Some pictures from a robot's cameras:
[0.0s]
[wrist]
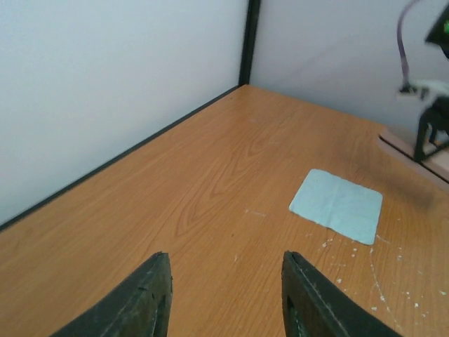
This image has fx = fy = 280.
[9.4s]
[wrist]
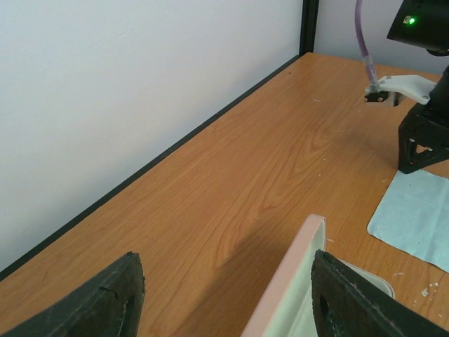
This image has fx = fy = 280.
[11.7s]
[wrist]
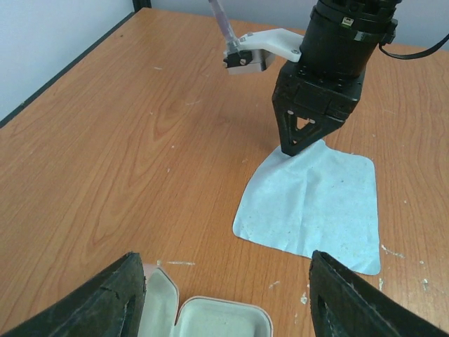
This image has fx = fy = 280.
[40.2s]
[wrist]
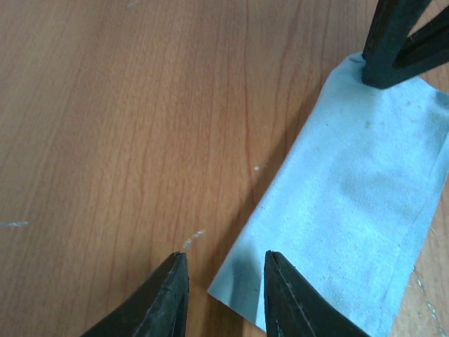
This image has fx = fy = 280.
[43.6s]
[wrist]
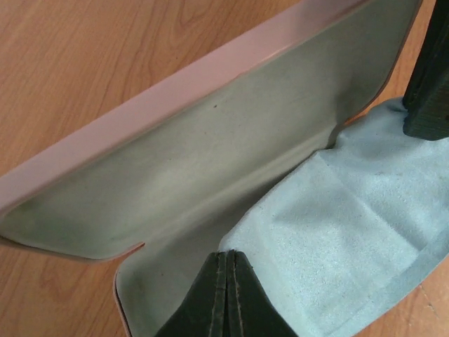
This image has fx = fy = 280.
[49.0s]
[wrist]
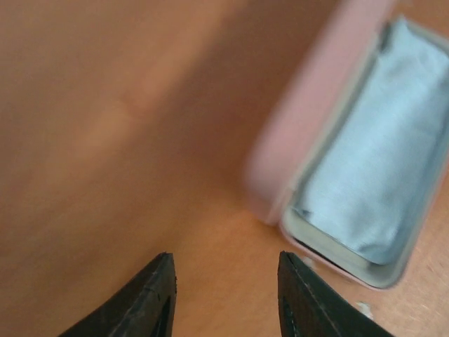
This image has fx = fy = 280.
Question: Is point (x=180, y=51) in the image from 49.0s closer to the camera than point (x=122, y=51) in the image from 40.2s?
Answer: no

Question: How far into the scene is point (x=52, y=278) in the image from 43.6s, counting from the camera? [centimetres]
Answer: 15.4 centimetres

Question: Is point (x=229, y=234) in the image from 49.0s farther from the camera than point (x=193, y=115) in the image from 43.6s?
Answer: yes

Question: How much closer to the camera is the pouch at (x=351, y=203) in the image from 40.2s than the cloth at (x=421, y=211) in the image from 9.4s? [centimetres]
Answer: 21.6 centimetres

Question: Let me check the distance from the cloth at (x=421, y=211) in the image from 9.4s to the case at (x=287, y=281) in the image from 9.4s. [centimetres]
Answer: 23.2 centimetres

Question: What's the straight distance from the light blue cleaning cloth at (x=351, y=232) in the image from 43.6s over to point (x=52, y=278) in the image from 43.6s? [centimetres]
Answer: 16.2 centimetres

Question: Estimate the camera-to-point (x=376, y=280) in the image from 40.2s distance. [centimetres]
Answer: 10.8 centimetres

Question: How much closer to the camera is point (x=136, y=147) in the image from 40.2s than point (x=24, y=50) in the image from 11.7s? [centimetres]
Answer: 25.6 centimetres

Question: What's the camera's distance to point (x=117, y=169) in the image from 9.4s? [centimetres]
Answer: 43.9 centimetres

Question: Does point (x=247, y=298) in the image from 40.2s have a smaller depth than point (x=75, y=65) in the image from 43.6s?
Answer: yes

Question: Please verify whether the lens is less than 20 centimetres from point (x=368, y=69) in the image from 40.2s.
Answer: yes

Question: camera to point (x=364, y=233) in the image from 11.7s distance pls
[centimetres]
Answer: 25.8 centimetres

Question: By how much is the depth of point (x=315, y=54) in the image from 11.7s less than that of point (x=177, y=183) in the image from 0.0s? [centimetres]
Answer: 25.6 centimetres

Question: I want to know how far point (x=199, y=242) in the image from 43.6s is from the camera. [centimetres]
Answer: 14.4 centimetres

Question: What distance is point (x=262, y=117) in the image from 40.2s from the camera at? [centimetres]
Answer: 13.4 centimetres

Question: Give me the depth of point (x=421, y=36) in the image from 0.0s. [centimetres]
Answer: 63.6 centimetres

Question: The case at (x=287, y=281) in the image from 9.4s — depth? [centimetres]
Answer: 21.0 centimetres

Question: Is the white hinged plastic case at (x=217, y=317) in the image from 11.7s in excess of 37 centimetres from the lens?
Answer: no

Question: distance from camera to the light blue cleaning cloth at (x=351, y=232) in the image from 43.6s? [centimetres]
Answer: 12.5 centimetres

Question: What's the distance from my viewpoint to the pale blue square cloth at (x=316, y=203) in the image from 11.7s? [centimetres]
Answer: 27.7 centimetres

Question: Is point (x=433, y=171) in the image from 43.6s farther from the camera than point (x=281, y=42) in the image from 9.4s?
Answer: no

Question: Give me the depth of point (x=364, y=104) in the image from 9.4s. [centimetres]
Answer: 51.3 centimetres

